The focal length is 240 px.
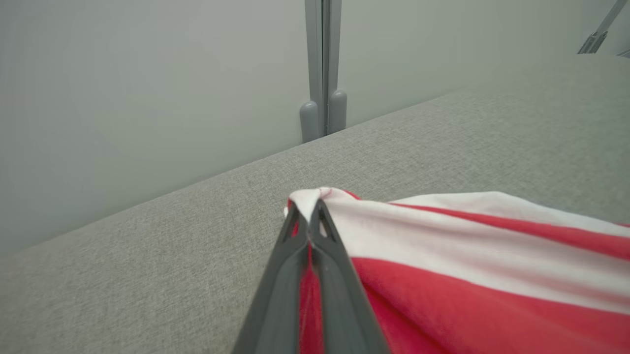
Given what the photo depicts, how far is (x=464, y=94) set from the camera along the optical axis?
0.27m

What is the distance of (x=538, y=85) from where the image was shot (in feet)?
0.94

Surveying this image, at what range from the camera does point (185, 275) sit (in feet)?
0.44

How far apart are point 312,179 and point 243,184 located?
0.173ft

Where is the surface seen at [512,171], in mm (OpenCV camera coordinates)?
(150, -13, 180)

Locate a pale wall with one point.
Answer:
(123, 98)

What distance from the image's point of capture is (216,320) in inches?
4.62

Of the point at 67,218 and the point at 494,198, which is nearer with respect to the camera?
the point at 494,198

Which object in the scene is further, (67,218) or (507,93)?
(67,218)

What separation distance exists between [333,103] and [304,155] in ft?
0.96

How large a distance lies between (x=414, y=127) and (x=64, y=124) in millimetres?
417

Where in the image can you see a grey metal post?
[324,69]

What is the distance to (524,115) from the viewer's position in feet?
0.78

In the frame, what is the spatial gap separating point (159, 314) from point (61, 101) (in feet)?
1.05

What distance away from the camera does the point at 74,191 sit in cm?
35.2

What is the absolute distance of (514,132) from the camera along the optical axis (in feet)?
0.71

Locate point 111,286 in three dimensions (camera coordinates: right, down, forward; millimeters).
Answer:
(-116, 56, 132)

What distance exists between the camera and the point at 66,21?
0.750ft

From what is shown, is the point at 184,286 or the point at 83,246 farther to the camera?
the point at 83,246
